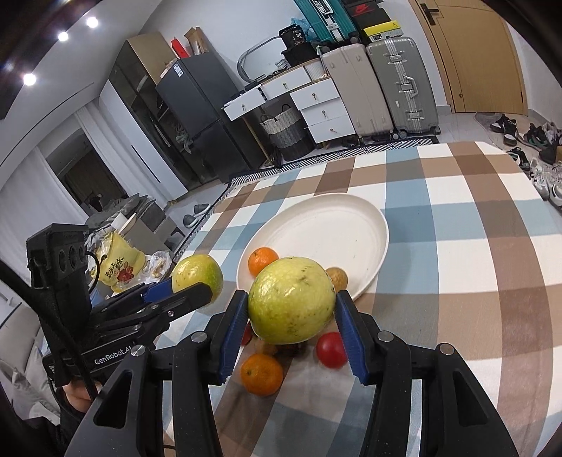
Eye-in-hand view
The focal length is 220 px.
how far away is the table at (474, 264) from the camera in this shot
0.180 metres.
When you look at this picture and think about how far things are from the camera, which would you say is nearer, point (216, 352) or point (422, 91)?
Point (216, 352).
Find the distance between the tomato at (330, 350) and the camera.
0.180 metres.
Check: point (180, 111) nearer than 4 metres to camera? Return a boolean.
True
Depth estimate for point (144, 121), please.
2.300 metres.
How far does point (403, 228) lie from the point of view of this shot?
0.269 metres.
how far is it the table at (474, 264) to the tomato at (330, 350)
0.189 metres.
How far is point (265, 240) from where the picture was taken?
0.367 metres.
